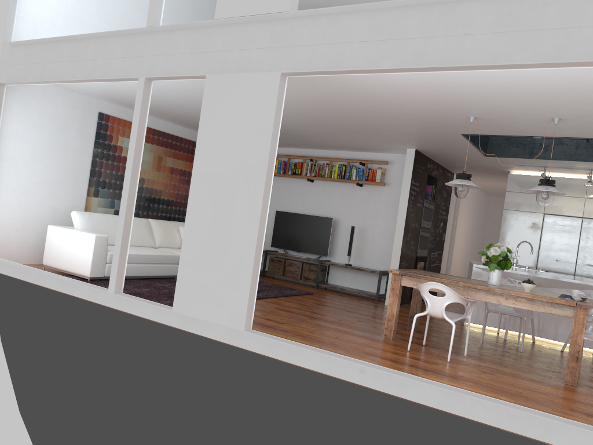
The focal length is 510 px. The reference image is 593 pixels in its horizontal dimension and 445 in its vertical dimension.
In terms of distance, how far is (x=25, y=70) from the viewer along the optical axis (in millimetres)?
6136

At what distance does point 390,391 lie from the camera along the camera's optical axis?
140 inches

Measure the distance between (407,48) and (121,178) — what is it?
5822mm

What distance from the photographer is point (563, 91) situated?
4.36m

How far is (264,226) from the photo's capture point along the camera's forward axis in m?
4.18

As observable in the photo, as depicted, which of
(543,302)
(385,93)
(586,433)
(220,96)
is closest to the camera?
(586,433)

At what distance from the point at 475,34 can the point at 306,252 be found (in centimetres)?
628

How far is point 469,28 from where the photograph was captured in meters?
3.47

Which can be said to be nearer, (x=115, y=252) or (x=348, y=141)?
(x=115, y=252)

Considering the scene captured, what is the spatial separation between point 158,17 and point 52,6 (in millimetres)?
2914

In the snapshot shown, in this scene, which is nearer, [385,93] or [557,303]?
[557,303]

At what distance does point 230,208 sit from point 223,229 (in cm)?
19

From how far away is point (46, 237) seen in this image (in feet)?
23.8

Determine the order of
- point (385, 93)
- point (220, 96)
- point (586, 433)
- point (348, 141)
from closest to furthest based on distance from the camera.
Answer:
point (586, 433) < point (220, 96) < point (385, 93) < point (348, 141)

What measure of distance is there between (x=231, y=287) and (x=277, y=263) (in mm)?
5304

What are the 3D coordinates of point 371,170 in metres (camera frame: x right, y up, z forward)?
(1.29, 0.89, 8.85)

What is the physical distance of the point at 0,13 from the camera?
7.65 meters

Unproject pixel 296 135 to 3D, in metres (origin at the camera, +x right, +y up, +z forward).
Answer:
(0.00, 1.42, 8.40)

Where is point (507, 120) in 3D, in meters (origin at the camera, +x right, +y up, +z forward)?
(2.28, 1.11, 5.55)

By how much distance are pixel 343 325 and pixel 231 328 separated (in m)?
1.94

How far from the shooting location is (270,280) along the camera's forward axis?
9282 millimetres

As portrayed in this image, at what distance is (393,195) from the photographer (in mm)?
8801
